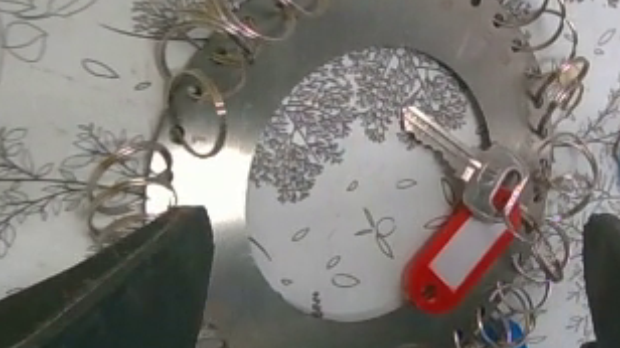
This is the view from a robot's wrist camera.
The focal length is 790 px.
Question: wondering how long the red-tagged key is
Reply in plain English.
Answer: My estimate is 3.7 centimeters.

